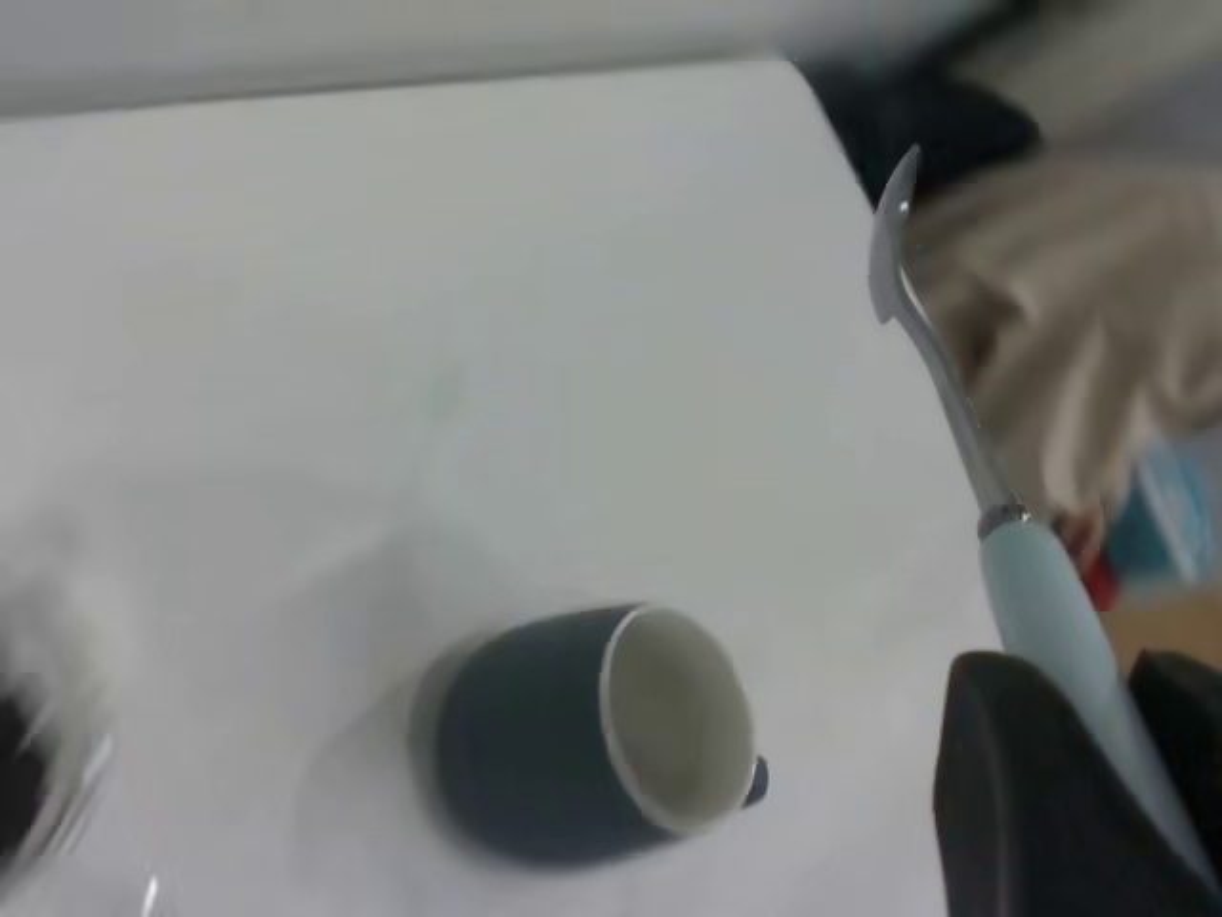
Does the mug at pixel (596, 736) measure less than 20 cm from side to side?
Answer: Yep.
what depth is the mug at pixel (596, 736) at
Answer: 37.5 cm.
